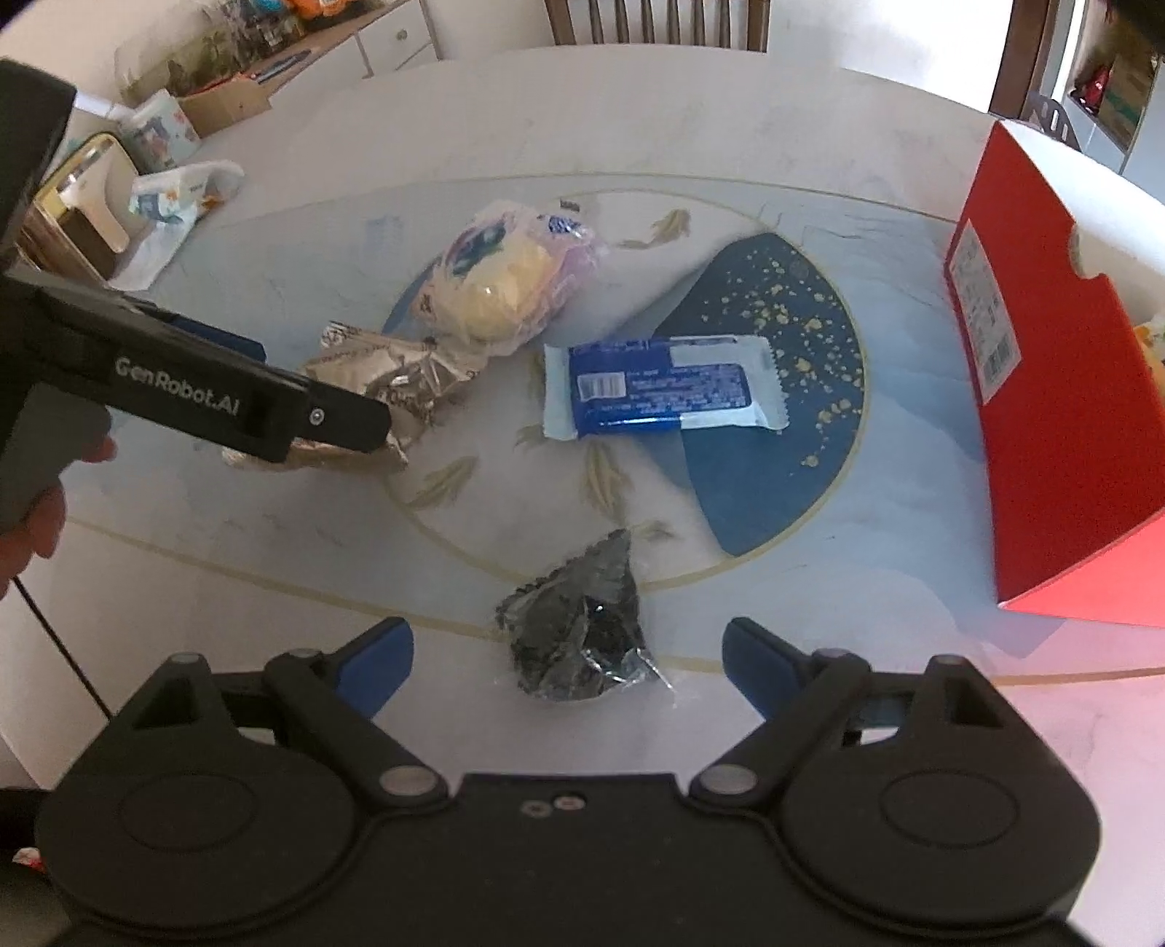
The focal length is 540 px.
**Question:** For grasp planning: is the width of the small dark crumpled packet at column 574, row 634 less than 58 mm? (yes/no)
**Answer:** yes

**Question:** For moving the gold foil packet at column 393, row 379 to the small dark crumpled packet at column 574, row 634, state the direction in the image: up or down.
**Answer:** down

**Question:** Determine if the blue-and-white bar wrapper at column 662, row 385 sits right or left of the gold foil packet at column 393, row 379 in the picture.
**Answer:** right

**Question:** Seen in the photo, is the small dark crumpled packet at column 574, row 634 positioned left or right of the gold foil packet at column 393, row 379?
**Answer:** right

**Question:** To bring the small dark crumpled packet at column 574, row 634 over to the blueberry bread pack at column 495, row 291, does the robot need to move it down or up in the image?
**Answer:** up

**Question:** what move in the camera's directions, left/right, up/down and forward/back, gets the blueberry bread pack at column 495, row 291 to where the blue-and-white bar wrapper at column 662, row 385 is? I need it in mm.
**Answer:** right 70 mm, down 44 mm and back 8 mm

